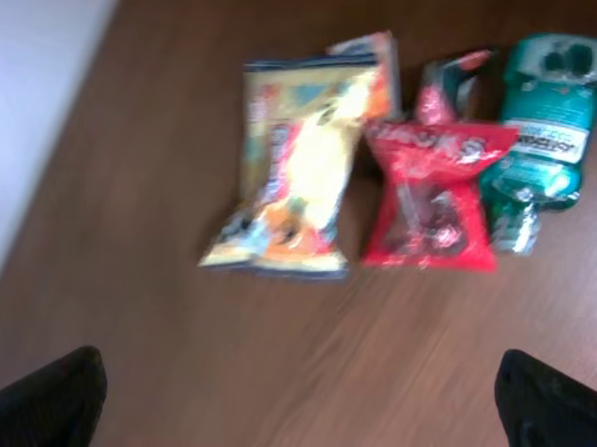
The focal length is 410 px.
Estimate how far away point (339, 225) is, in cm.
39.8
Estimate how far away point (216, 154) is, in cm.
44.1
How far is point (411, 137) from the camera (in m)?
0.331
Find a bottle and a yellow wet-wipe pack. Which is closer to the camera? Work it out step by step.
Bottle: at (561, 70), depth: about 31.6 cm
Yellow wet-wipe pack: at (309, 93), depth: about 38.7 cm
Depths: 31.6 < 38.7
Closer to the camera: bottle
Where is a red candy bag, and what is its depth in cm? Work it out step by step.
Pixel: (434, 157)
Opposite edges: (435, 266), (441, 125)
Size in pixels = sqrt((441 - 435)^2 + (266 - 125)^2) = 141 px
Physical size: about 12.4 cm
Depth = focal length * physical size / size in pixels = 410 * 12.4 / 141 = 36.1 cm
